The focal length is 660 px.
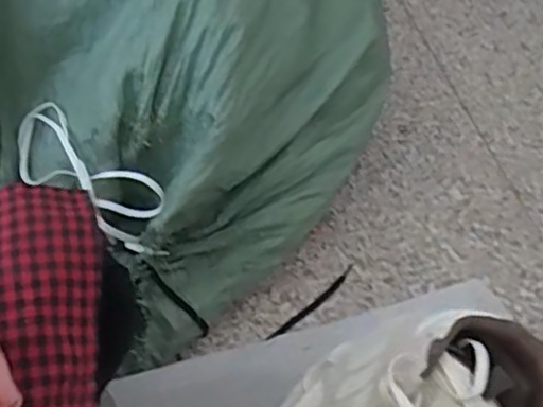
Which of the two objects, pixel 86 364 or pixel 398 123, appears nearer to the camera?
pixel 86 364

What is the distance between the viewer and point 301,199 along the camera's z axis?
2.592 feet

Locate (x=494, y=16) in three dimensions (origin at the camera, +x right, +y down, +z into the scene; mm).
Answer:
(358, -309, 1128)

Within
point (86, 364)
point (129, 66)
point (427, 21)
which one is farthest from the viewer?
point (427, 21)

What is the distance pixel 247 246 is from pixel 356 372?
0.762ft

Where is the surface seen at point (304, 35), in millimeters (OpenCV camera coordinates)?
(37, -192, 751)

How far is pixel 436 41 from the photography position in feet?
3.531

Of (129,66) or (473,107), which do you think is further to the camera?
(473,107)

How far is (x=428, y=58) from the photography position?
3.460 ft

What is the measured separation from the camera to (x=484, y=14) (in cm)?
112.7

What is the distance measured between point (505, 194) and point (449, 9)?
1.185ft

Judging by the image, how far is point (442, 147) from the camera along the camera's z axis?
3.176 ft

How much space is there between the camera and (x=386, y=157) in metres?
0.947

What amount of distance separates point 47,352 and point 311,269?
20.43 inches

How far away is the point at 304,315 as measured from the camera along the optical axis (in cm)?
81.6

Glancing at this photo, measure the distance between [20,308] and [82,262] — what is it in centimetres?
4.8

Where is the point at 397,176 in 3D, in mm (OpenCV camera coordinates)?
(164, -40, 933)

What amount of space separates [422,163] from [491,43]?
10.92 inches

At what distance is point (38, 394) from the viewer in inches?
13.66

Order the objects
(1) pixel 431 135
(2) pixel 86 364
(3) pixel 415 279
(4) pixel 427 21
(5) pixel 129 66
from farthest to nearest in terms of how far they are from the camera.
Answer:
(4) pixel 427 21
(1) pixel 431 135
(3) pixel 415 279
(5) pixel 129 66
(2) pixel 86 364

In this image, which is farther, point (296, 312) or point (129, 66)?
point (296, 312)

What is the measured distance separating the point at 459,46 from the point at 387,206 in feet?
1.091

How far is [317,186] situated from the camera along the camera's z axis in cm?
79.7
